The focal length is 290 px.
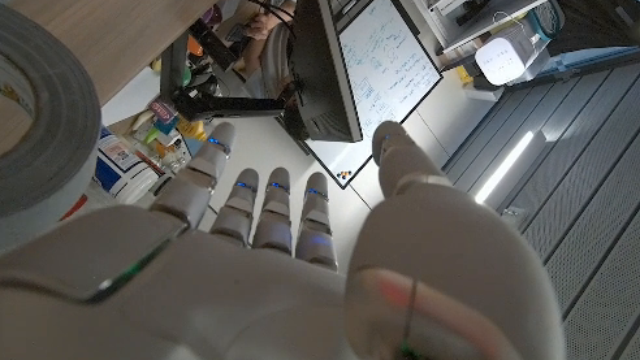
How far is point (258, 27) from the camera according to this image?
1.143 m

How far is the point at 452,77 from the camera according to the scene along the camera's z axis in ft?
8.634

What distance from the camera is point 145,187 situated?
29.56 inches

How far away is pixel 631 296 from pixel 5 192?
5.350ft

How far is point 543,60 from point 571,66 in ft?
1.026

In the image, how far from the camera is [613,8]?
1735mm

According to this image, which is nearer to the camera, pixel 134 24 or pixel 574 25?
pixel 134 24

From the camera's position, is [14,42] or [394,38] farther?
[394,38]

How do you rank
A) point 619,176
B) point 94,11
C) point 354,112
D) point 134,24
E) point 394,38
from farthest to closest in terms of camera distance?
point 394,38, point 619,176, point 354,112, point 134,24, point 94,11

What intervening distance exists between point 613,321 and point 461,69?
6.992 feet

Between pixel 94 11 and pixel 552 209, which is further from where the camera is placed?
pixel 552 209

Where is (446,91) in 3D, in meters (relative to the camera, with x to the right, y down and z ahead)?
(1.183, -0.759, 2.627)

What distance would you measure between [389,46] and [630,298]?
186.2cm

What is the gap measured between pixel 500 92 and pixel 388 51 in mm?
1104

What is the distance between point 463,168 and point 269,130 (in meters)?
1.649

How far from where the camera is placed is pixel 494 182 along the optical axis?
72.38 inches

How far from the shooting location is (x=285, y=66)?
1.416 meters

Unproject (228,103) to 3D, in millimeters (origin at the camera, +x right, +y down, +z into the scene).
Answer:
(-237, -185, 765)

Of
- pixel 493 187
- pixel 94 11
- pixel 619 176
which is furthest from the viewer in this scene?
pixel 493 187

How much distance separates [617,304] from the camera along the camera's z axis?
1.034 m

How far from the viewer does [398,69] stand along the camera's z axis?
2.177 m

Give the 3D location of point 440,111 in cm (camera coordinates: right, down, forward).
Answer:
(111.8, -58.9, 261.6)

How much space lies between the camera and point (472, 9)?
7.296 ft
